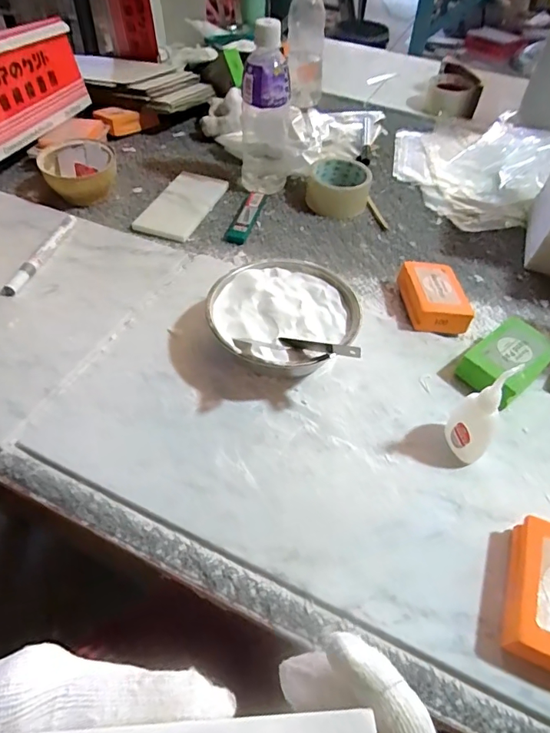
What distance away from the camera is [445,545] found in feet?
1.210

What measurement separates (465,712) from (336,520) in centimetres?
14.5

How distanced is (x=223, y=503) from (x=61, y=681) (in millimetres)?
183

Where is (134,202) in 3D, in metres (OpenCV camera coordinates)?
(-0.199, -0.232, 0.666)

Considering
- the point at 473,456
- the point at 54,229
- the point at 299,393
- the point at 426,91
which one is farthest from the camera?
the point at 426,91

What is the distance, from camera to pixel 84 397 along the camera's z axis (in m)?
0.445

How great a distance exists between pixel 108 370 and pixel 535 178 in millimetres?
651

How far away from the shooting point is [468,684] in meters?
0.314

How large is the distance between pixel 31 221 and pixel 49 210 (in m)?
0.033

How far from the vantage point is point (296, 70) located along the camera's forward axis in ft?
2.846

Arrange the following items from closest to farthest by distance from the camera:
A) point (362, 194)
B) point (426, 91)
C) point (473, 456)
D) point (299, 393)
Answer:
point (473, 456) → point (299, 393) → point (362, 194) → point (426, 91)

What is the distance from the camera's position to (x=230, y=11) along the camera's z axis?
1010mm

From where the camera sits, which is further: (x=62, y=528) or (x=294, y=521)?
(x=62, y=528)

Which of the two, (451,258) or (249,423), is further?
(451,258)

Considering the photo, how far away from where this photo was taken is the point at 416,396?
0.459m

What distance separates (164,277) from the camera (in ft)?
1.796

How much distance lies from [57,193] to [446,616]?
0.655 m

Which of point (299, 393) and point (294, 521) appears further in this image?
point (299, 393)

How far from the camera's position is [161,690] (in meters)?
0.204

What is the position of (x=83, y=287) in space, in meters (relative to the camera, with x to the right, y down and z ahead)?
(-0.215, -0.088, 0.529)

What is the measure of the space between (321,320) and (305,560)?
22.1 centimetres

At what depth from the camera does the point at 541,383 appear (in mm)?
480

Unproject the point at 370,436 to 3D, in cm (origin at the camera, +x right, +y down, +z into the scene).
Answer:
(8.6, 6.3, 42.5)
